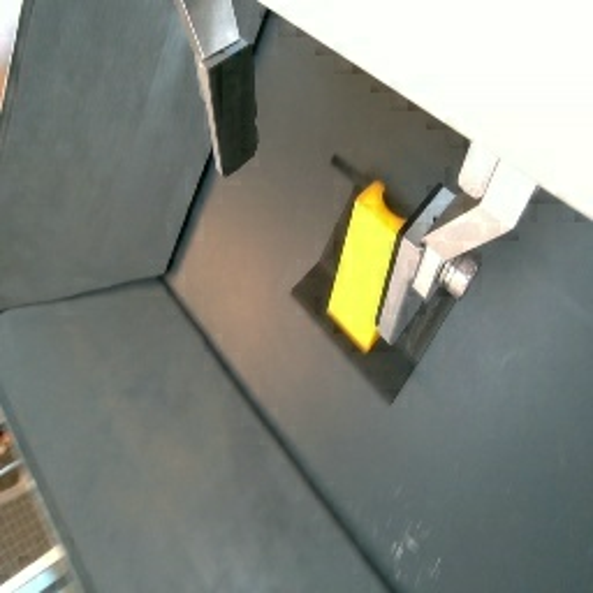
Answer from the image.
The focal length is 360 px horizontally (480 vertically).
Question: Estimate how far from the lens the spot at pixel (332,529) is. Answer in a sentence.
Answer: From the lens, the spot at pixel (332,529) is about 36.0 cm away.

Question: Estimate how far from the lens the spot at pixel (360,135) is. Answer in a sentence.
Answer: From the lens, the spot at pixel (360,135) is about 34.6 cm away.

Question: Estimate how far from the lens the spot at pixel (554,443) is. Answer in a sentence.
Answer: From the lens, the spot at pixel (554,443) is about 28.1 cm away.

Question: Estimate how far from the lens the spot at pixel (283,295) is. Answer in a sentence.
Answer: From the lens, the spot at pixel (283,295) is about 39.4 cm away.

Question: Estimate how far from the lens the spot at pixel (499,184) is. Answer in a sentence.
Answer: From the lens, the spot at pixel (499,184) is about 8.8 cm away.

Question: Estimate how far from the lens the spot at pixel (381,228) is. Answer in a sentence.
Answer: From the lens, the spot at pixel (381,228) is about 25.3 cm away.

